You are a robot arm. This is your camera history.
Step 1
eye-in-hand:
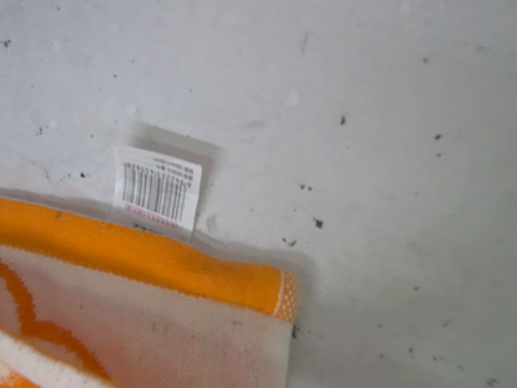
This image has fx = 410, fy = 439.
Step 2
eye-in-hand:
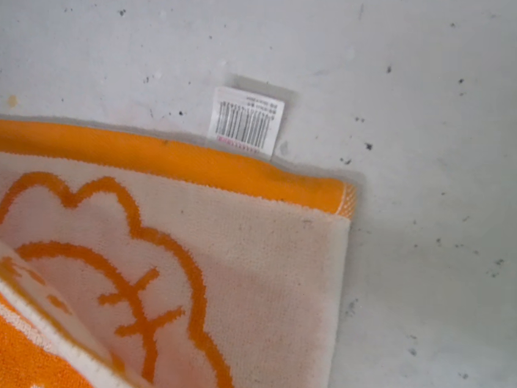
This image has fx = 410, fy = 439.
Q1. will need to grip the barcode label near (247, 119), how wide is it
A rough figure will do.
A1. 30mm.

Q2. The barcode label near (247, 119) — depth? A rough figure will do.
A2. 175mm.

